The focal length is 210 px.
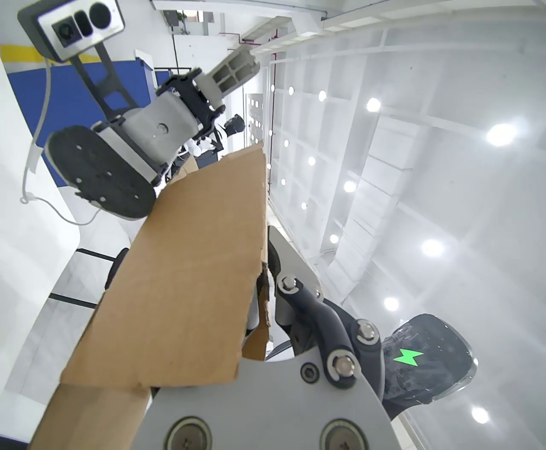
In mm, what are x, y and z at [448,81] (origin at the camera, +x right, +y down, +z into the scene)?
(3544, -2901, 3596)

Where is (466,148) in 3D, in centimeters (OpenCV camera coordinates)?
(376.5, -155.3, 355.6)

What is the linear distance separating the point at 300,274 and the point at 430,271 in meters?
5.819

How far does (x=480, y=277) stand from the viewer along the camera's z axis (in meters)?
3.459

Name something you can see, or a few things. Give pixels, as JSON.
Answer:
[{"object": "cardboard wall", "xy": [192, 278]}]

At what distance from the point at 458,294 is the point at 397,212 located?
7.248 feet

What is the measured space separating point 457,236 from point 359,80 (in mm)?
4507

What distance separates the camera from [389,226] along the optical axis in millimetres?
5342

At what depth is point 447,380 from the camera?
37.5 centimetres

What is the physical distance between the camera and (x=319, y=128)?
21.492 feet

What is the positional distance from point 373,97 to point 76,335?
23.088 feet

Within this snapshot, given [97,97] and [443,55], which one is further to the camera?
[443,55]

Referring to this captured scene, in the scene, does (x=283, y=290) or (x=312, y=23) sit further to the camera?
(x=312, y=23)

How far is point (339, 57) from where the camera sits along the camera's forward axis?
5.623 meters

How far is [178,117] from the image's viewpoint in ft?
0.526

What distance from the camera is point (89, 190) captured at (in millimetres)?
101

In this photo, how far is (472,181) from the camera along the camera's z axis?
3.529 m

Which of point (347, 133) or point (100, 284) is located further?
point (347, 133)
